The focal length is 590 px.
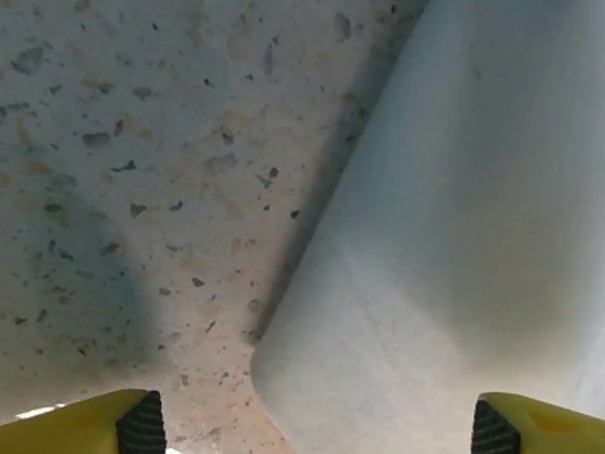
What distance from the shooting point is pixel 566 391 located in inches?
5.38

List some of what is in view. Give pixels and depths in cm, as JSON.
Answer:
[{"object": "white cloth", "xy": [457, 297], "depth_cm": 11.8}]

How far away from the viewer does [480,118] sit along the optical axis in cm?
10.5

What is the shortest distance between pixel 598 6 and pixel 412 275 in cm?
6.0

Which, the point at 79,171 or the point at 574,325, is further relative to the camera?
the point at 574,325

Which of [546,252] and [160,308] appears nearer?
[160,308]

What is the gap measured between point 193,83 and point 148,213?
0.071ft

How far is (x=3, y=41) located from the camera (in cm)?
7.8

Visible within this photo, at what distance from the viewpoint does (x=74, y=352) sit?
97 mm

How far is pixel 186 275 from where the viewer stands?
98mm

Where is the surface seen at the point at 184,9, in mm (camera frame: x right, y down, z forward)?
(-17, -31, 84)

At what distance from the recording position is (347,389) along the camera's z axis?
0.117 metres

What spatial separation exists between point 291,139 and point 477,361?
0.213ft

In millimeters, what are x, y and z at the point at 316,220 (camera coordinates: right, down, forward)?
(2, -1, 102)

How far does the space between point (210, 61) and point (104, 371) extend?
0.179 feet

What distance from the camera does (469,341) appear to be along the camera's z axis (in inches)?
4.84

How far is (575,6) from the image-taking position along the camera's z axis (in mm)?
103

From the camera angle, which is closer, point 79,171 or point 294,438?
point 79,171
